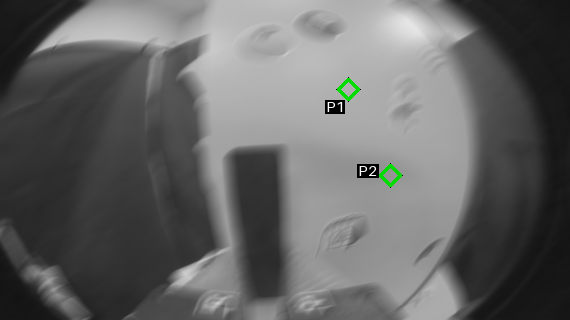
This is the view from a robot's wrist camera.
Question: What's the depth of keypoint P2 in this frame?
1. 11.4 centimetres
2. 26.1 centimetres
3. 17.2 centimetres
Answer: 3

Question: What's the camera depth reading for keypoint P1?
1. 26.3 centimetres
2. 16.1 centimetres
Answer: 2

